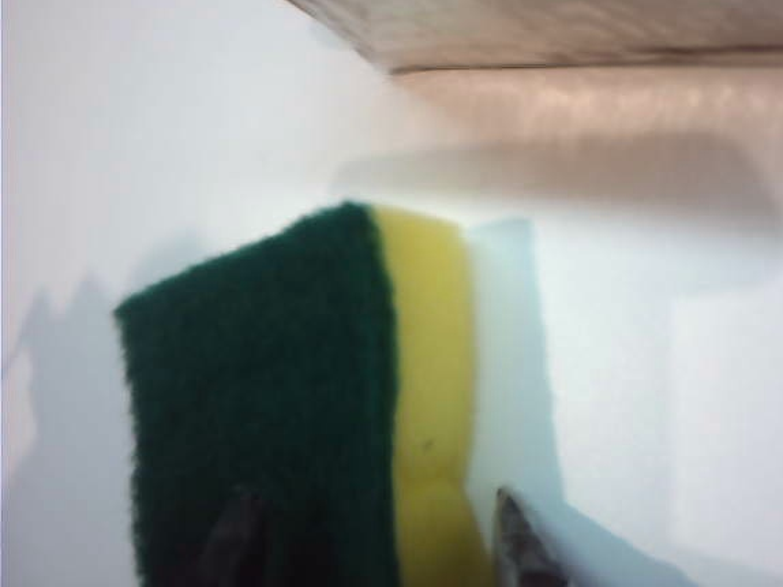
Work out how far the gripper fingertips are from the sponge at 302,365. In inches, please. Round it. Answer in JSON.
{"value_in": 1}
